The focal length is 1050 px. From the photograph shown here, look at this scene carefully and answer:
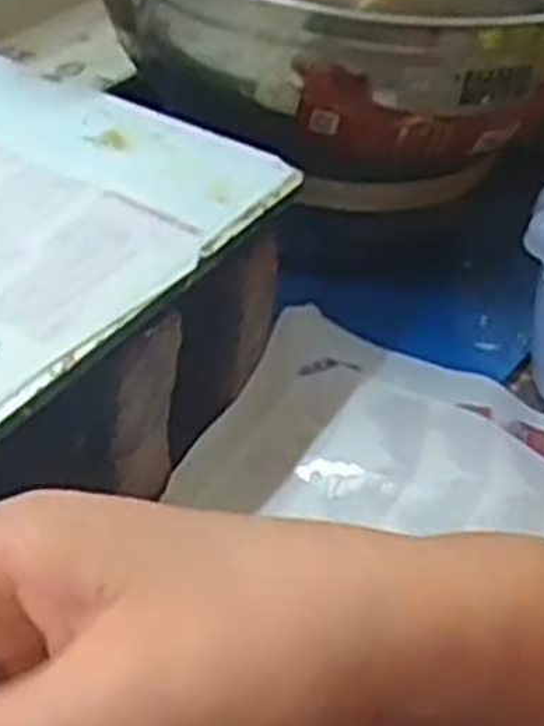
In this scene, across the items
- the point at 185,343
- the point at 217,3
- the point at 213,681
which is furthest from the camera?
the point at 217,3

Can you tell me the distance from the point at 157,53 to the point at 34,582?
490 mm

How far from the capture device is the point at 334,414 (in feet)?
2.083

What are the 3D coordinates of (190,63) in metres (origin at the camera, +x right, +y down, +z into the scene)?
(-0.046, -0.167, 0.625)

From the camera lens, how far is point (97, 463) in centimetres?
49.4

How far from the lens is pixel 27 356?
43.0cm

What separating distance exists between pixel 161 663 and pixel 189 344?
1.104 ft

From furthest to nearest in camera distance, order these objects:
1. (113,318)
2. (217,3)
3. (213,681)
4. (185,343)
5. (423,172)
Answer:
(423,172) > (217,3) > (185,343) > (113,318) > (213,681)

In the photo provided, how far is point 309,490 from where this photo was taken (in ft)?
1.864

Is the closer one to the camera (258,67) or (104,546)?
(104,546)

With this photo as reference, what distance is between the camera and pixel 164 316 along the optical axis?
487mm

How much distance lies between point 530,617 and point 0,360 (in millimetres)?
265

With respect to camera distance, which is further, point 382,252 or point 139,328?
point 382,252

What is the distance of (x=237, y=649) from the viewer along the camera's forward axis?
193 millimetres

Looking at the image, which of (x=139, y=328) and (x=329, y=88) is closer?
(x=139, y=328)

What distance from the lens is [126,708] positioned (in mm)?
187

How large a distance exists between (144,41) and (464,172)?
21.5cm

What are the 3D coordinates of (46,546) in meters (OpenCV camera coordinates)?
(-0.045, 0.037, 0.210)

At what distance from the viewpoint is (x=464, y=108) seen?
614 millimetres

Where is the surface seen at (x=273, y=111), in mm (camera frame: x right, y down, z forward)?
(1, -139, 614)

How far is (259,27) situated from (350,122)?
2.79 inches

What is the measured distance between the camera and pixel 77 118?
58.9 cm

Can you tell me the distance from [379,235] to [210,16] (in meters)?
0.197
